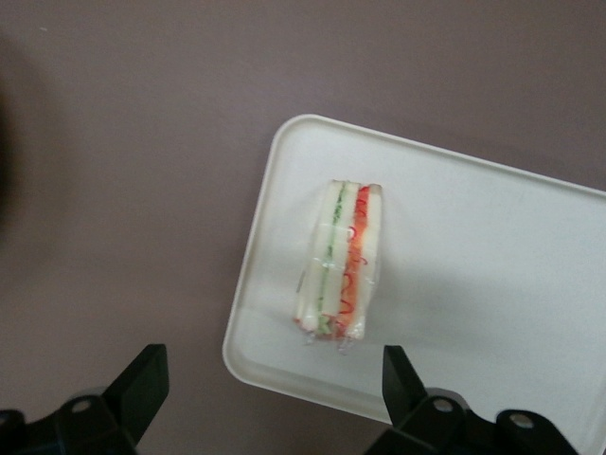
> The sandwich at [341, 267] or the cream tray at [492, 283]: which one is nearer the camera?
the sandwich
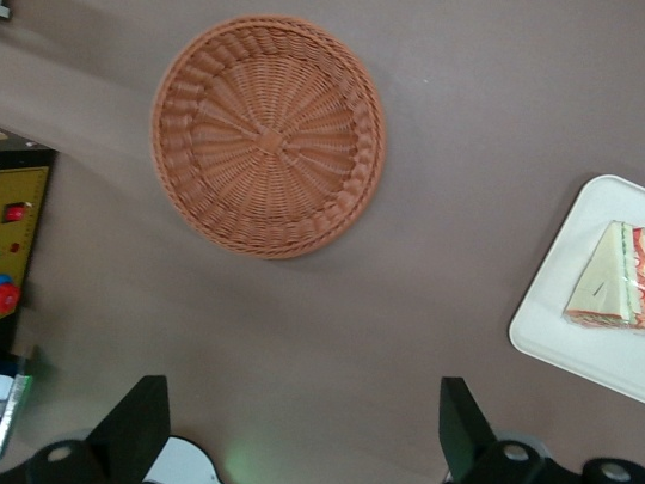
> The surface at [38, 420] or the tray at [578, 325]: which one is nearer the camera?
the tray at [578, 325]
